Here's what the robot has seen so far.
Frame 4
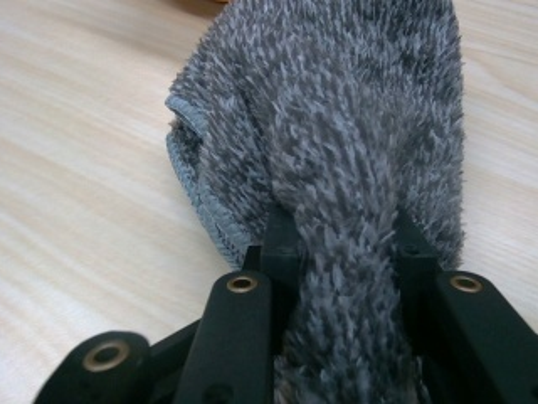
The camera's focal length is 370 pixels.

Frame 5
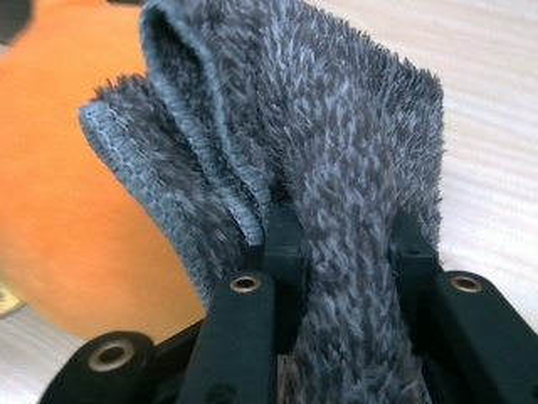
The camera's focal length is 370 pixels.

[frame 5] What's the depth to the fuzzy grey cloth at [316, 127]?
About 8.6 cm from the camera.
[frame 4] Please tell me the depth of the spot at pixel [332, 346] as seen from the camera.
7.0 cm from the camera.
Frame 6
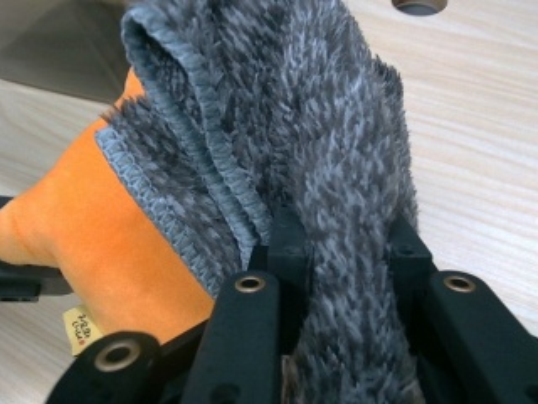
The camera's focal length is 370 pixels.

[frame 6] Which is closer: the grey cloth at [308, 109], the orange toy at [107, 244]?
The grey cloth is closer.
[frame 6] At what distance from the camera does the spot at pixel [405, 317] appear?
The depth is 7.4 cm.
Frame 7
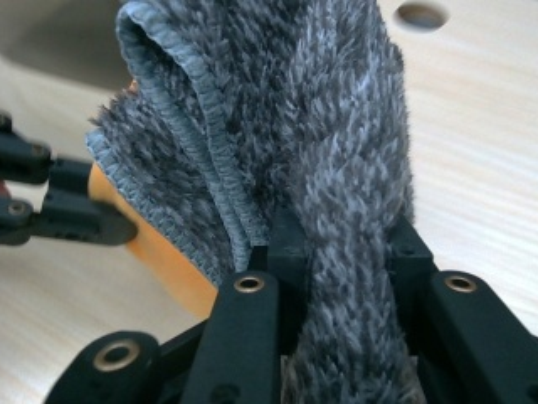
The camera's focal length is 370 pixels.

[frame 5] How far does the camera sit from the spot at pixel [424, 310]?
7.1 cm or so.
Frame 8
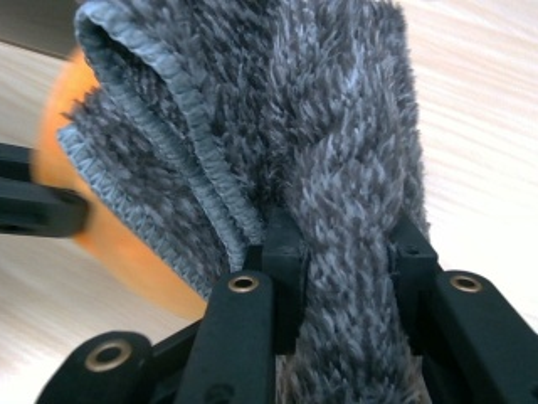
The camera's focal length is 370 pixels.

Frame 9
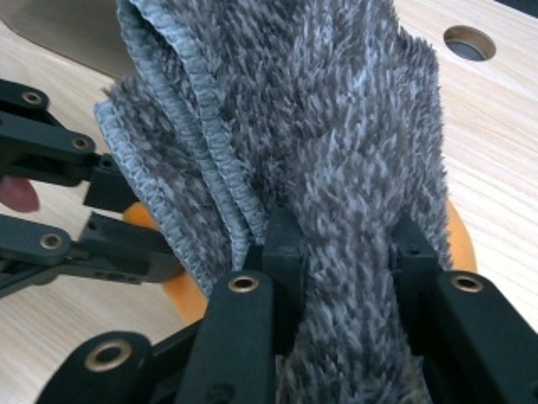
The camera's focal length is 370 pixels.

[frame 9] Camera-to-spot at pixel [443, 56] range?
It's about 31.2 cm away.
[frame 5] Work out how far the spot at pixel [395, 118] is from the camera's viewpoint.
12.1 cm, roughly.
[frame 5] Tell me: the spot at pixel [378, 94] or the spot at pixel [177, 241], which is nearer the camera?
The spot at pixel [177, 241] is closer to the camera.
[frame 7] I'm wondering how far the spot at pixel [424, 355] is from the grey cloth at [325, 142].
They're about 5.0 cm apart.
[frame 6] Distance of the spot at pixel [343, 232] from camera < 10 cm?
yes
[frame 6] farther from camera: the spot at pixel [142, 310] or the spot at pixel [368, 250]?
The spot at pixel [142, 310].
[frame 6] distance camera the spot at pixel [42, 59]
Somewhere near 28.8 cm.
